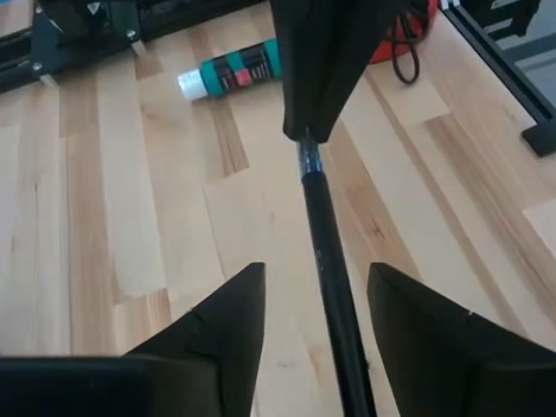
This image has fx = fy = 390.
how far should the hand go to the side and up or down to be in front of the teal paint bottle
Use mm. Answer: 49 mm left and 57 mm up
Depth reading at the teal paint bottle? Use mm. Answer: ~355 mm
